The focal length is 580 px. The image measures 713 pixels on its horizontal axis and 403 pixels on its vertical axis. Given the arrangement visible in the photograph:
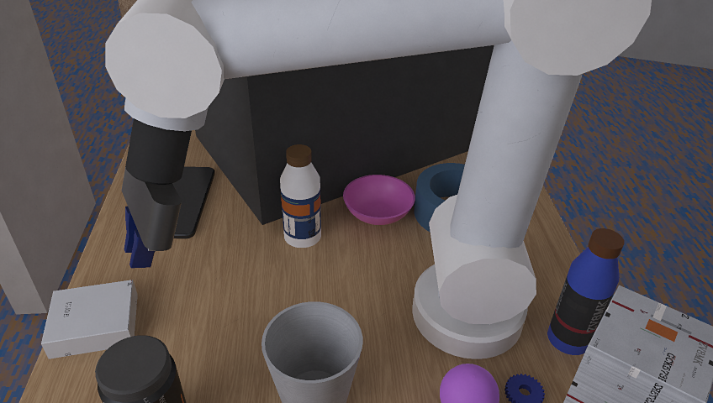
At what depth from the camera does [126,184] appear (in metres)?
0.613

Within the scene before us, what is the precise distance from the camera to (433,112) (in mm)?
852

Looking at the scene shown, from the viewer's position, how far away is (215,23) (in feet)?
1.566

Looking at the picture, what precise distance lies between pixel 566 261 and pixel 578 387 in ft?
1.105

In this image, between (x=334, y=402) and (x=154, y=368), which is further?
(x=334, y=402)

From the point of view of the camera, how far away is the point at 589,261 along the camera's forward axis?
0.568 m

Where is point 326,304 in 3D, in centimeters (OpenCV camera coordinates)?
(-2.9, 10.0, 56.4)

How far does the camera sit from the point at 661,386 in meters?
0.389

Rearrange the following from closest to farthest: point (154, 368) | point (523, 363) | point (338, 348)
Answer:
point (154, 368) → point (338, 348) → point (523, 363)

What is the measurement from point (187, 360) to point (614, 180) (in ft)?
7.253

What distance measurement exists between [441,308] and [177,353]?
28.8 centimetres

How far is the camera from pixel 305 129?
2.434 ft

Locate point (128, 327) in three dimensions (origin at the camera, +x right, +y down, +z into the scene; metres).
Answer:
(-0.242, 0.134, 0.618)

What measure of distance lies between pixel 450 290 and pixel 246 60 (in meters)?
0.288

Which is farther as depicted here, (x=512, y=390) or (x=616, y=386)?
(x=512, y=390)

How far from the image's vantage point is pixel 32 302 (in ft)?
5.794

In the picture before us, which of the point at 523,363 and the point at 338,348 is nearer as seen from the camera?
the point at 338,348

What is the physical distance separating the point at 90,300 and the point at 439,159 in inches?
21.06

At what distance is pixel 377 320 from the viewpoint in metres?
0.667

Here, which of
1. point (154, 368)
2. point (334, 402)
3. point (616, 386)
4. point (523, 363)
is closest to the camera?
point (616, 386)

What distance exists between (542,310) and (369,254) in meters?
0.221

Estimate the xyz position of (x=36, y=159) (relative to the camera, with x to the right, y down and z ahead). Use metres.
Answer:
(-0.965, -0.126, 1.757)

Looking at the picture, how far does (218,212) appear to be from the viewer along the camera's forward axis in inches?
31.92
